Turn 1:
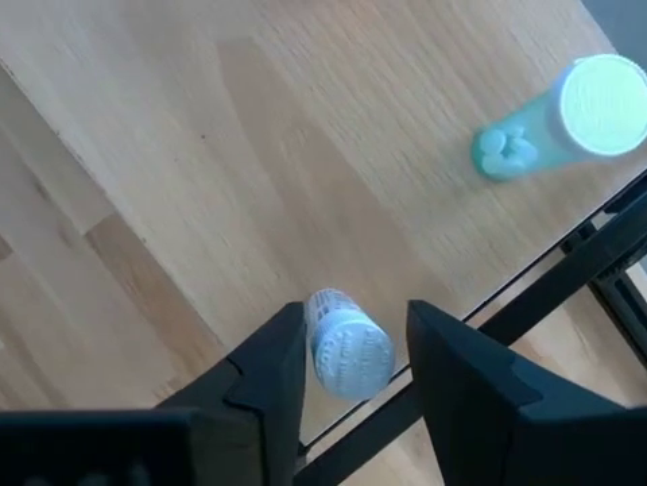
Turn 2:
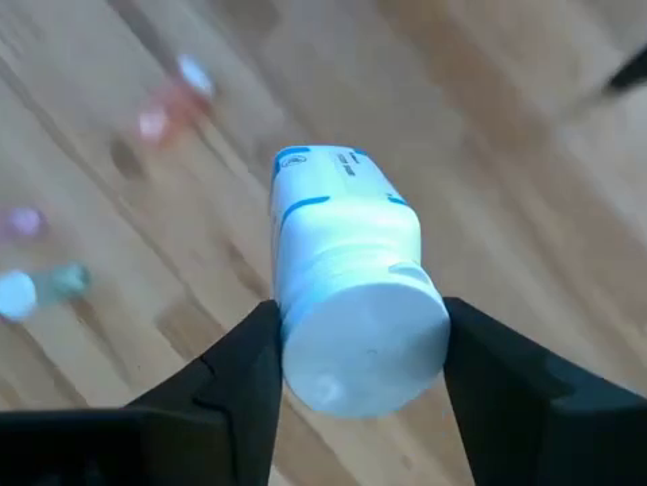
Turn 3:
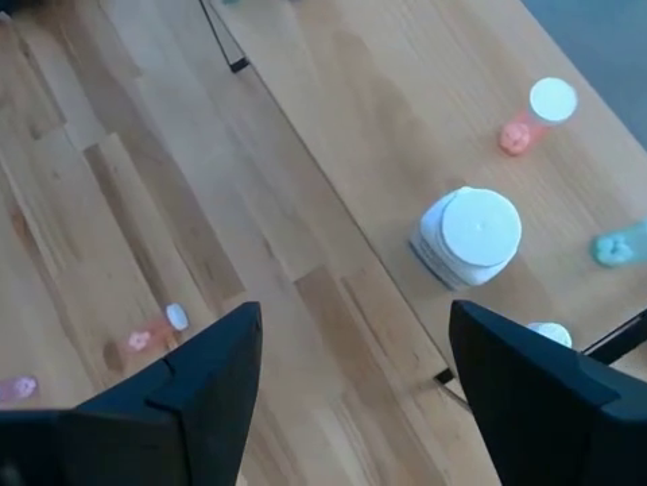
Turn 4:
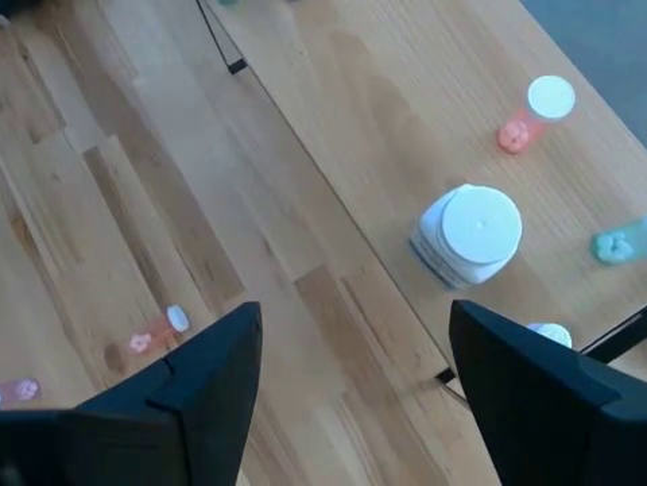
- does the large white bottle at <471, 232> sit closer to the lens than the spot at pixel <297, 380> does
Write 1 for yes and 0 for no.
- 1
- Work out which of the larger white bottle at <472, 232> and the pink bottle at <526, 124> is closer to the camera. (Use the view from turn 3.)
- The larger white bottle.
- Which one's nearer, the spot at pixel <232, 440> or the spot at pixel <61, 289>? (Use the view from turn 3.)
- The spot at pixel <232, 440>.
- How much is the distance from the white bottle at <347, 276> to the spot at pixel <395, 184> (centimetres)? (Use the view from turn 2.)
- About 21.2 cm.
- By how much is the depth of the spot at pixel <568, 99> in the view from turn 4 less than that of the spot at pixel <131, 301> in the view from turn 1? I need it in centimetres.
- 6.2 cm.
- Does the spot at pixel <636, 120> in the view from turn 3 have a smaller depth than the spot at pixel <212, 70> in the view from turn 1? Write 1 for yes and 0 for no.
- 0
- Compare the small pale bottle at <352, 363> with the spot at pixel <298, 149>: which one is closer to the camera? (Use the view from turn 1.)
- The small pale bottle at <352, 363>.
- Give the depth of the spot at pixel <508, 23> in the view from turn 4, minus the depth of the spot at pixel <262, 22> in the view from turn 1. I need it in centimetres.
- 15.8 cm.
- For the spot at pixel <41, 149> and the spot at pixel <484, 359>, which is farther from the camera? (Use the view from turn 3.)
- The spot at pixel <41, 149>.
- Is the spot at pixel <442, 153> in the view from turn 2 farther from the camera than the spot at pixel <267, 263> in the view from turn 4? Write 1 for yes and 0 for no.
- 0
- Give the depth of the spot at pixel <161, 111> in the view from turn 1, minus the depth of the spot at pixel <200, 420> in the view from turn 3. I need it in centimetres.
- 10.0 cm.
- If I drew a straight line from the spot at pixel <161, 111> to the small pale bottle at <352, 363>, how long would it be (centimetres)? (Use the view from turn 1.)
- About 12.3 cm.
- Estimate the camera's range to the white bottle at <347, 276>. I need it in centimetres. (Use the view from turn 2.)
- About 9.1 cm.
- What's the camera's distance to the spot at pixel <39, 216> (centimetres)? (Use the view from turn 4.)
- About 47.5 cm.
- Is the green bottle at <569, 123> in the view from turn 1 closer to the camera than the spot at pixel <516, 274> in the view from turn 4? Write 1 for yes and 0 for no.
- 1
